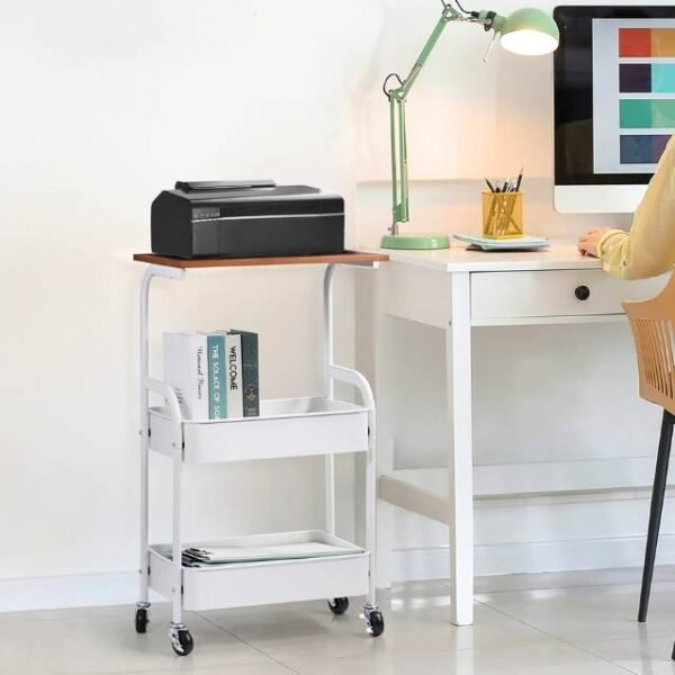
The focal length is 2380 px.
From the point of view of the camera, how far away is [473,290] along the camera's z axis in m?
4.97

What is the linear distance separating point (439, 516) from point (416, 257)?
1.86ft

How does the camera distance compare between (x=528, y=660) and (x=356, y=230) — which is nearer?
(x=528, y=660)

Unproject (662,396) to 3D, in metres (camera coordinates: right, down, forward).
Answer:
(0.66, 0.12, 4.86)

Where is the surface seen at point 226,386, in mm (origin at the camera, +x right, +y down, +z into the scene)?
(-225, 100, 4847)

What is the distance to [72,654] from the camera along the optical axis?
4828 mm

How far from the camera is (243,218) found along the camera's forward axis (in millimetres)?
4754

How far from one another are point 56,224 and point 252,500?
0.83m

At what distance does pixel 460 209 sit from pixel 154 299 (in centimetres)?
82

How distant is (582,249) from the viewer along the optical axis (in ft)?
16.8

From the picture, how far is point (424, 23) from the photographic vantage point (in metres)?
5.67

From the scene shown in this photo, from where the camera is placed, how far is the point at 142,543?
5118mm

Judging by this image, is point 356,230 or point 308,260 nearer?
point 308,260

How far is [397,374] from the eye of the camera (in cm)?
579

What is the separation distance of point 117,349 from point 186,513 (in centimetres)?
44

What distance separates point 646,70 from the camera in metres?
5.57

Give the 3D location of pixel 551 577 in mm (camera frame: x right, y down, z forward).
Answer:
(525, 589, 5842)

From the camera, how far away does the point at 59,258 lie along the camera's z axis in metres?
5.37

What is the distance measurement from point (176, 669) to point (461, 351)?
916 mm

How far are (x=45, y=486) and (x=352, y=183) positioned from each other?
103 centimetres
